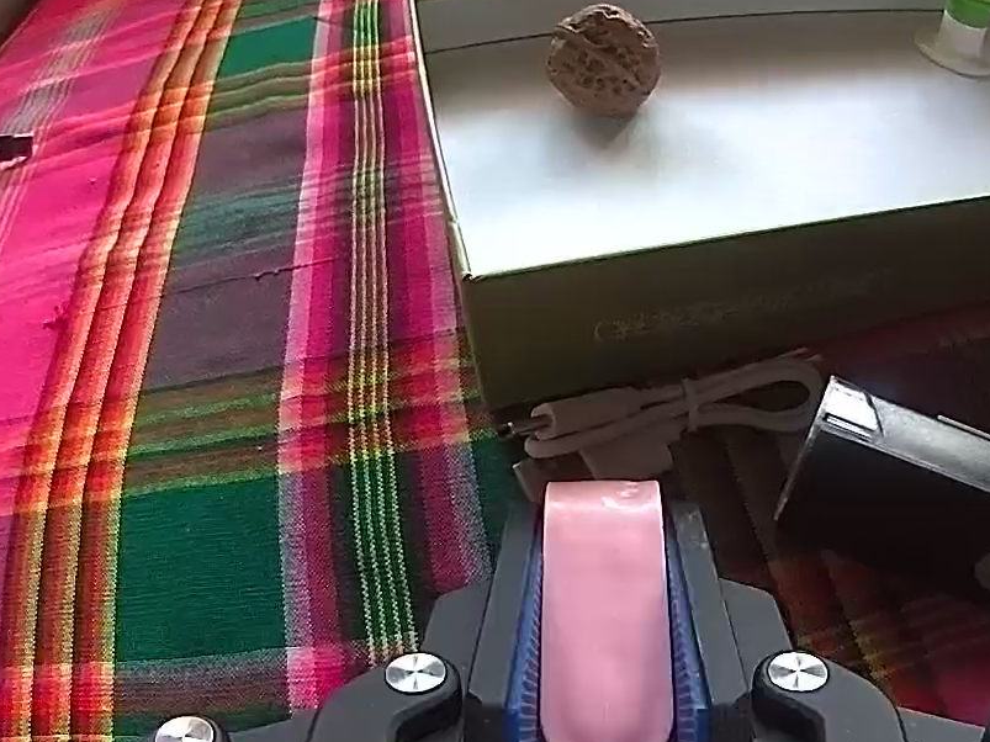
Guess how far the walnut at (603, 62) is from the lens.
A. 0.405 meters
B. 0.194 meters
B.
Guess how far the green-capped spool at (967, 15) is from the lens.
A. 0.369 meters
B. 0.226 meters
B.
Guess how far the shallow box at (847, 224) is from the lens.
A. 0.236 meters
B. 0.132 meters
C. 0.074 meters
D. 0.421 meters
B.
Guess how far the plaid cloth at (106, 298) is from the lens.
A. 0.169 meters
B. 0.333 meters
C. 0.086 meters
A.
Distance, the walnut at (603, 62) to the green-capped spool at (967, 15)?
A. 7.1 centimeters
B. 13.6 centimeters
B.
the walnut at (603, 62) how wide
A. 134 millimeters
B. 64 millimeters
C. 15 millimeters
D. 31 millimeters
D.
